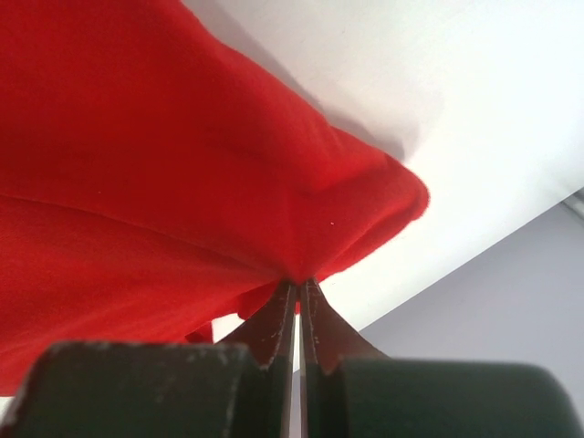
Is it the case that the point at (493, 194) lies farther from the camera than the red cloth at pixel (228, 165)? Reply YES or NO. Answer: YES
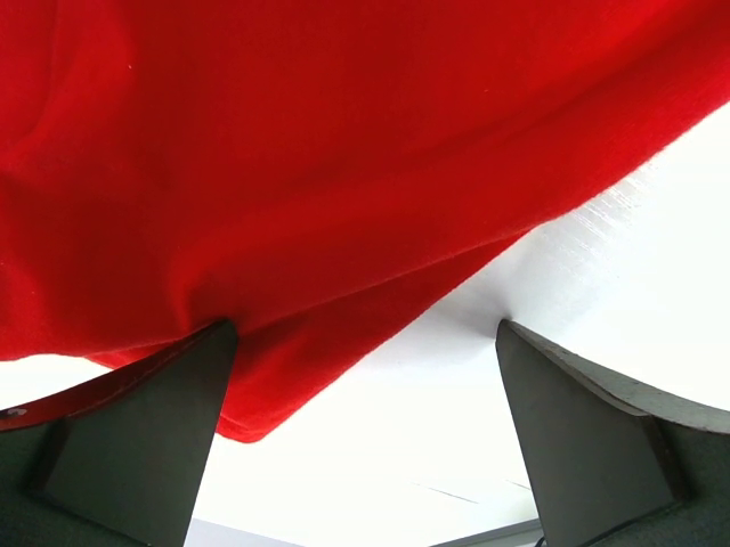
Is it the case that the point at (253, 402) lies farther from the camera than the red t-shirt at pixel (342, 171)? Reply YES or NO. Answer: YES
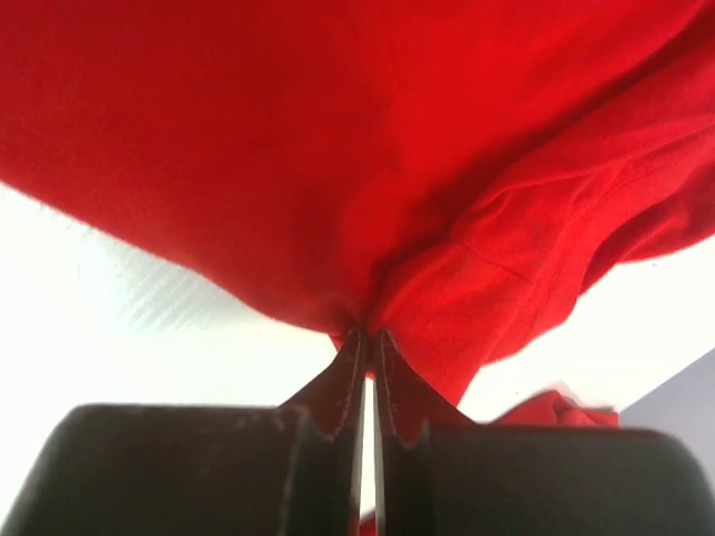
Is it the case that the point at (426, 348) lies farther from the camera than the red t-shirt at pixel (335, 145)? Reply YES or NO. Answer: YES
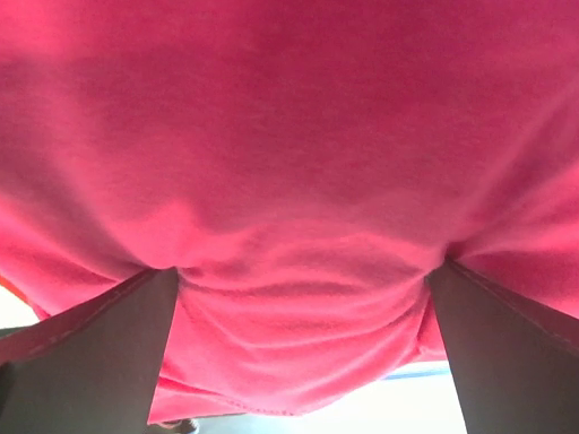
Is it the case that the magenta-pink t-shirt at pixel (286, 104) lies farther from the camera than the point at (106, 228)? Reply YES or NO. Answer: NO
